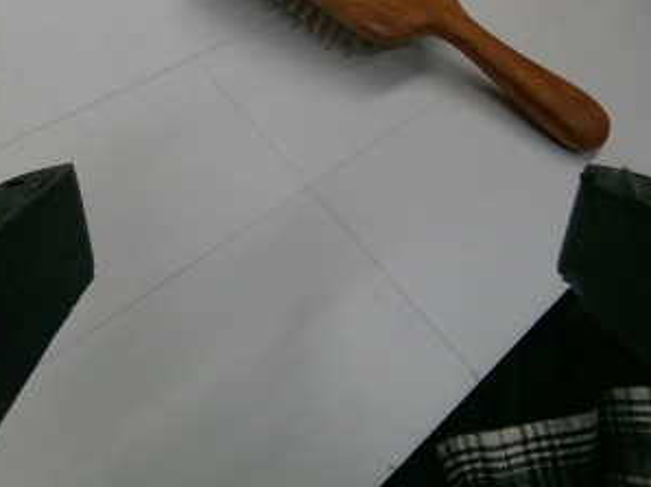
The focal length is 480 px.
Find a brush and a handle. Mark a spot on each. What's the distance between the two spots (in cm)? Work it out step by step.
Brush: at (374, 5), depth ≈ 22.1 cm
Handle: at (553, 101), depth ≈ 23.3 cm
Offset in the image plane ≈ 10.0 cm
Depth offset = 23.3 − 22.1 = 1.2 cm
Total distance = √(offset in the image plane² + depth offset²) = √(10.0² + 1.2²) = 10.1 cm
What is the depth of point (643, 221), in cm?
7.4
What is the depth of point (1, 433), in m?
0.154
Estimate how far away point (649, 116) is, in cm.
26.7
